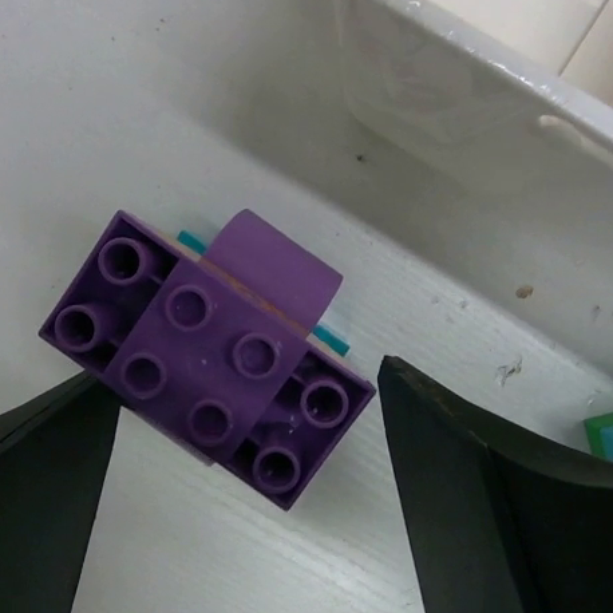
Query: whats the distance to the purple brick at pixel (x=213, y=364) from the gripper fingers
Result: 4.3 centimetres
